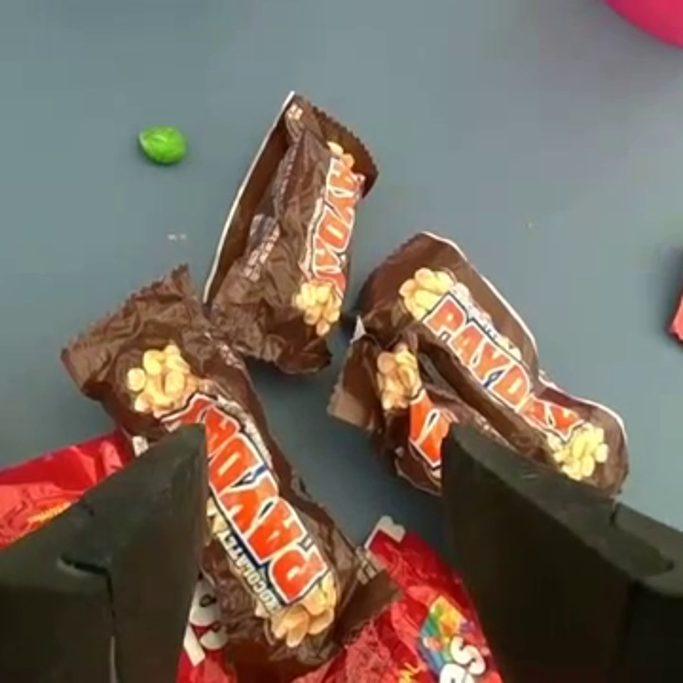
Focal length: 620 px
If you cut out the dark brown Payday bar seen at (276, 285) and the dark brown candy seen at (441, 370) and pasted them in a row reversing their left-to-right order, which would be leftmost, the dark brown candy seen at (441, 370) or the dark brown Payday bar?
the dark brown candy
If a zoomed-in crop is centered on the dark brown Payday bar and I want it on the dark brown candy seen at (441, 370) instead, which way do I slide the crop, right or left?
right
